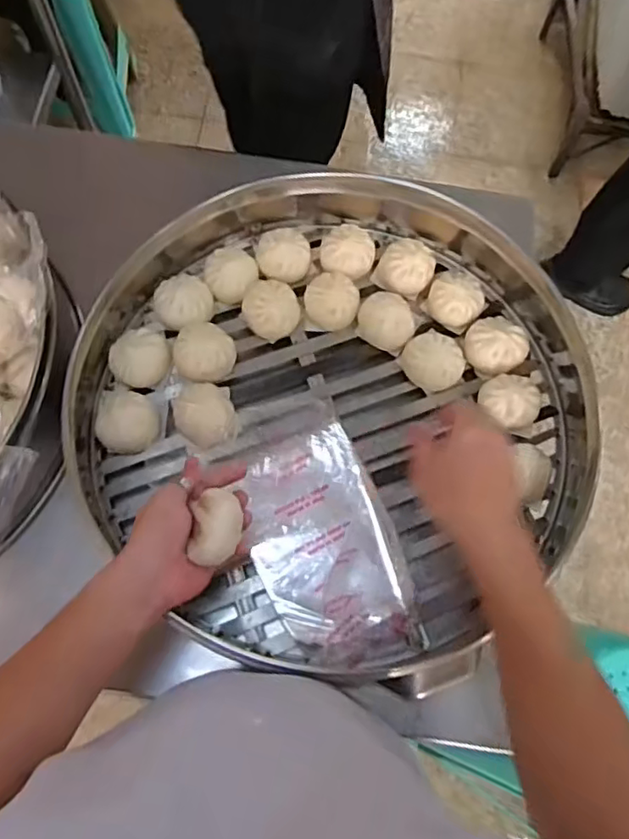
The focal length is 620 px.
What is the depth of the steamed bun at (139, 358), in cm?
69.5
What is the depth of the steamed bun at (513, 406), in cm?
70.5
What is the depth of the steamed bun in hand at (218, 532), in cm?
54.3
